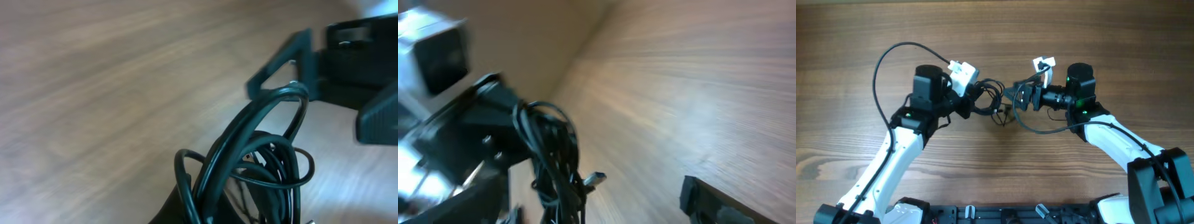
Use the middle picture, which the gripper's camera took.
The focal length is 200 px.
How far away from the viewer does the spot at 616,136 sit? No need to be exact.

0.39 metres

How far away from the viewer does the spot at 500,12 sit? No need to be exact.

0.74 metres

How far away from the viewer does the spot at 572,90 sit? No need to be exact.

0.68 metres

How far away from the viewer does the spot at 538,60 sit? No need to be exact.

0.83 metres

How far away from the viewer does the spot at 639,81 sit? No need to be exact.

0.42 metres

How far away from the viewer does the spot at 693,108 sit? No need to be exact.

0.29 metres

